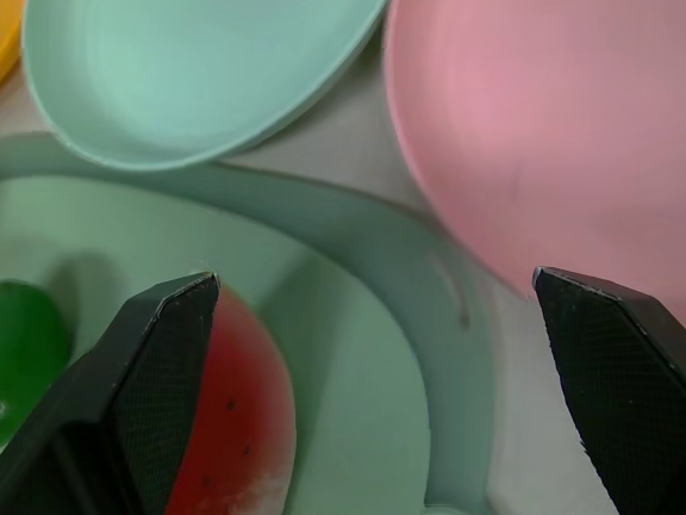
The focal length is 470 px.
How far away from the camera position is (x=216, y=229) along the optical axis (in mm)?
189

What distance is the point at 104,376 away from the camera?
62mm

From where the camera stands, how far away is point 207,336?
0.310ft

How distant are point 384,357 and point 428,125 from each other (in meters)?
0.078

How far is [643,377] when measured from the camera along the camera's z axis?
67 millimetres

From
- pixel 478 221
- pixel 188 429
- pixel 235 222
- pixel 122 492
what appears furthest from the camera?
pixel 235 222

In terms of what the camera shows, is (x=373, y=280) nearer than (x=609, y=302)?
No

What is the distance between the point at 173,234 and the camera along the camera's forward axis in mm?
196

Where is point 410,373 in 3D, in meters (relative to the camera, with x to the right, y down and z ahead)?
(0.022, 0.038, 0.154)

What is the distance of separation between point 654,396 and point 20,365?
21.3 centimetres

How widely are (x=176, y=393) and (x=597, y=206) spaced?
133 mm

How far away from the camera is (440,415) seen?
0.150 metres

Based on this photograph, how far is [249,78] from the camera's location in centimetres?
19.6

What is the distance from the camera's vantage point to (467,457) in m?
0.145

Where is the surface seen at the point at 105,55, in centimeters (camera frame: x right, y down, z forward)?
(-11.6, -9.8, 22.3)

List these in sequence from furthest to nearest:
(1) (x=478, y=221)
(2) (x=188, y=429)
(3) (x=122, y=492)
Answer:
(1) (x=478, y=221) > (2) (x=188, y=429) > (3) (x=122, y=492)

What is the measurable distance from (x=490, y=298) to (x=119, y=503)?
12.1cm

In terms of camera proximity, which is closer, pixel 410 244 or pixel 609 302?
pixel 609 302

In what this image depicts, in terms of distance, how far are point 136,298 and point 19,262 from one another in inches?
7.67

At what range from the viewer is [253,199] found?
0.612 ft

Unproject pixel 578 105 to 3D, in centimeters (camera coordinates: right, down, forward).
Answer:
(7.7, -5.0, 15.3)

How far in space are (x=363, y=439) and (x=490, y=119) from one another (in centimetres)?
11.5

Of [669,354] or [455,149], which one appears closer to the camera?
[669,354]
